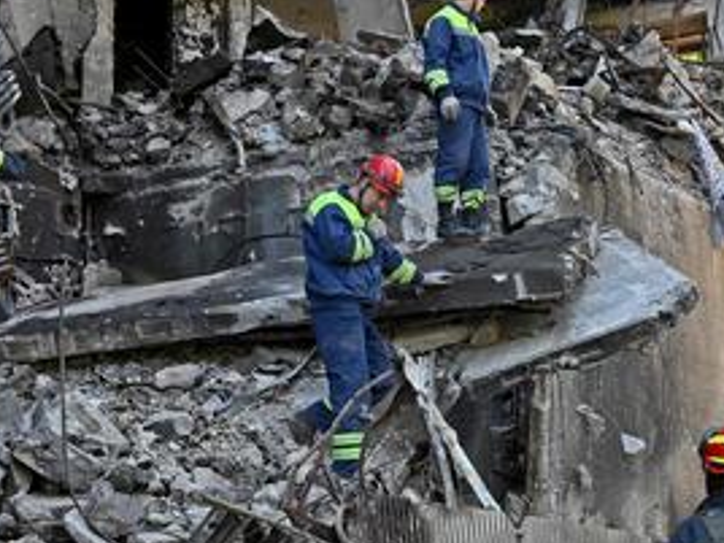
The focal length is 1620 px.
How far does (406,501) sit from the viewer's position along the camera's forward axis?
597 cm

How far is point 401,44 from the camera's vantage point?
1132 centimetres

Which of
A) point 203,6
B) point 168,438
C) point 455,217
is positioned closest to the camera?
point 168,438

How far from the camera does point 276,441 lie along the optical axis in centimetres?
749

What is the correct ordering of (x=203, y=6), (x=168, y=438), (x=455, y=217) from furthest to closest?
(x=203, y=6) → (x=455, y=217) → (x=168, y=438)

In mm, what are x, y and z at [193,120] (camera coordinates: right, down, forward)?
(-1175, -1046, 11323)

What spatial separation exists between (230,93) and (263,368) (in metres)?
3.27

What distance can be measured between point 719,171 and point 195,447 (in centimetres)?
591

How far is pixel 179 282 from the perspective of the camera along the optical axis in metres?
9.84

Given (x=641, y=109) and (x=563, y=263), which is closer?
(x=563, y=263)

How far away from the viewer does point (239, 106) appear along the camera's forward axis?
1100 cm

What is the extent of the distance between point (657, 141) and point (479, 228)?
3.09 metres

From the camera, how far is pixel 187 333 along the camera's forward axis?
8.47m

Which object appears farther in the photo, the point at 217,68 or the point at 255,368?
the point at 217,68

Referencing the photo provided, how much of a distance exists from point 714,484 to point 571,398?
408 centimetres

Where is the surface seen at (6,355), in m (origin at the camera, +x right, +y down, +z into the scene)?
(-1.86, 0.44, 8.40)

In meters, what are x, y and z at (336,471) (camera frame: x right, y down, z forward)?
(-0.11, 0.84, 6.74)

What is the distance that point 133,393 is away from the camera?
820 centimetres

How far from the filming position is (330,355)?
7.46m

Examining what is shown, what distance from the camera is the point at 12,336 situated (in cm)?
855

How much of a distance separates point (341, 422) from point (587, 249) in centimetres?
165

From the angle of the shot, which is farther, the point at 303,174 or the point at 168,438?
the point at 303,174

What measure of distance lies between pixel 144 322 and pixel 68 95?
5048 mm
